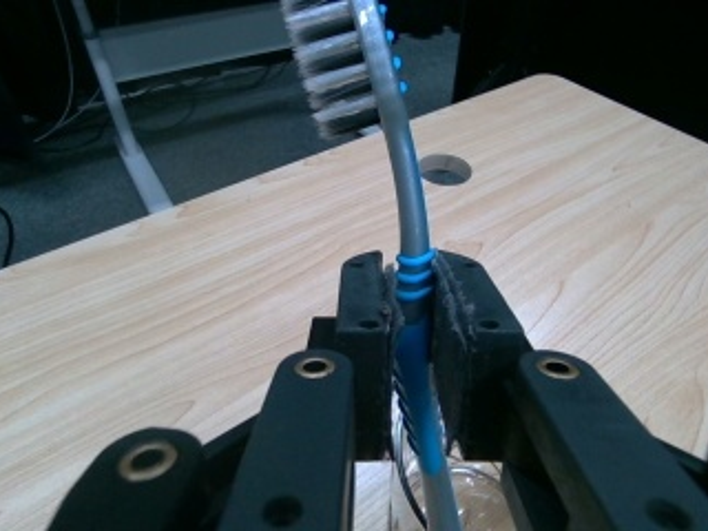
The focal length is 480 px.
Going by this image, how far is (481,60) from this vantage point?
1.425m

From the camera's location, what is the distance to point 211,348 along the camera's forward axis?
29.5cm

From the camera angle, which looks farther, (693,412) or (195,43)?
(195,43)

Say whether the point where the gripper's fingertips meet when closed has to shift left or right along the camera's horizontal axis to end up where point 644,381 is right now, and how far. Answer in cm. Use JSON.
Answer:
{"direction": "right", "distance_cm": 16.2}

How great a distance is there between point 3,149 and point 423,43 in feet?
5.866

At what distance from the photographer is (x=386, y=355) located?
0.080 m

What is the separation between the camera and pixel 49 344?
11.61 inches

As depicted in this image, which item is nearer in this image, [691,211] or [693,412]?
[693,412]

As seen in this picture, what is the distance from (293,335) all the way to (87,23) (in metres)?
1.318

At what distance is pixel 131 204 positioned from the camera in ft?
4.583

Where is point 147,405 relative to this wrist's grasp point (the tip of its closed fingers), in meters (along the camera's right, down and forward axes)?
(-0.128, 0.072, 0.156)

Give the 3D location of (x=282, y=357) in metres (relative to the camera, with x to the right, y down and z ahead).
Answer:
(-0.044, 0.056, 0.292)

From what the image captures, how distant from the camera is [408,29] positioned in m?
2.276

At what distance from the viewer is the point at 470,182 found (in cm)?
41.8

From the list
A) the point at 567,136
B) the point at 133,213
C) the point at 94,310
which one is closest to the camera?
the point at 94,310

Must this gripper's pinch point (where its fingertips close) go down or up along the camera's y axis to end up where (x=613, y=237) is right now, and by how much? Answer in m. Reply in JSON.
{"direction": "up", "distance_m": 0.028}

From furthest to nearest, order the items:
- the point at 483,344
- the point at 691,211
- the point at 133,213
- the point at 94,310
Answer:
the point at 133,213 → the point at 691,211 → the point at 94,310 → the point at 483,344

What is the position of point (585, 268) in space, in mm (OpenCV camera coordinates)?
(169, 2, 348)

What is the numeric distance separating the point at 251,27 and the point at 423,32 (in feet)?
3.769

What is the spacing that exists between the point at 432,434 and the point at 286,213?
11.85 inches

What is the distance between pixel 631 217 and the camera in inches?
15.31

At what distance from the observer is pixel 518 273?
345 millimetres

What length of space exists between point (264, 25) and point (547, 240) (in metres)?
1.389

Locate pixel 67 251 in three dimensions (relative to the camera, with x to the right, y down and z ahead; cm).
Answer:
(-20.9, -1.0, 35.0)

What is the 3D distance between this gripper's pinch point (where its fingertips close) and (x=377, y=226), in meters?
0.267

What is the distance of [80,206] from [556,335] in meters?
1.434
